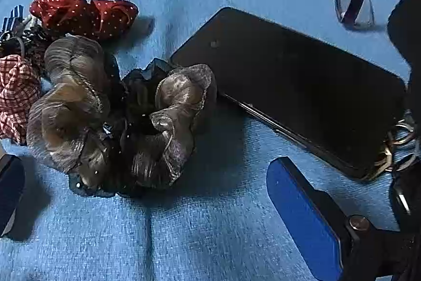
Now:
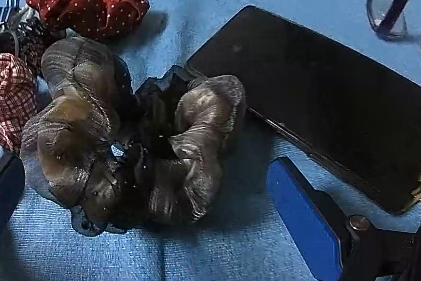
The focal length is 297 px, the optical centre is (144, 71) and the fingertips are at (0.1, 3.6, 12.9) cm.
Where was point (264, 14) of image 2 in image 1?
[240, 13]
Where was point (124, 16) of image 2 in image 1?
[115, 21]
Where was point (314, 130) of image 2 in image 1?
[285, 113]
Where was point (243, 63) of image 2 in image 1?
[219, 57]
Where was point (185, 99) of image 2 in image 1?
[163, 84]
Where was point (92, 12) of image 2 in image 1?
[88, 18]
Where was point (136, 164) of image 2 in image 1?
[121, 134]
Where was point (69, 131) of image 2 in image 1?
[67, 109]
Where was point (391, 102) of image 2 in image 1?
[355, 84]
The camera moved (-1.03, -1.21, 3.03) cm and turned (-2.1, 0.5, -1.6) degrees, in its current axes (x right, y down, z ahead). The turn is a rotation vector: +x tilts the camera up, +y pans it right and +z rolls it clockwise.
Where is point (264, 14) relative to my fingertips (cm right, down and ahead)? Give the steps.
Same point in image 1: (240, 13)
Lens distortion: too large to triangulate
Estimated depth: about 20.1 cm
Right of the camera: about 8.7 cm
Down from the camera: about -4.2 cm
Offset = (right, down, depth) - fingertips = (8.7, -4.2, 20.1) - (0.1, 3.6, 12.9) = (8.6, -7.8, 7.2) cm
Between the fingers? no
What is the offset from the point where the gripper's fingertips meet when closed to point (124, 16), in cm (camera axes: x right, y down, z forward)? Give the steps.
Same point in image 1: (115, 21)
Lens distortion: small
Without the rotation = (115, 21) rotated by (2.1, -0.5, 1.6) degrees = (114, 9)
Shift in x = 114 - 124 = -10 px
Pixels from centre = 114 - 144 = -30 px
Depth = (focal length * move right - pixels from centre * move ahead) / shift = (297 * (-1.03) - (-30) * 3.03) / (-10) = (-305.91 - (-90.9)) / (-10) = -215.01 / (-10) = 21.5 cm
Right of the camera = (x - centre x) * depth / focal length = (124 - 144) * 21.5 / 297 = -1.4 cm
Down from the camera = (y - centre y) * depth / focal length = (16 - 71) * 21.5 / 297 = -4.0 cm
Offset = (right, down, depth) - fingertips = (-1.4, -4.0, 21.5) - (0.1, 3.6, 12.9) = (-1.5, -7.6, 8.6) cm
Between the fingers? no
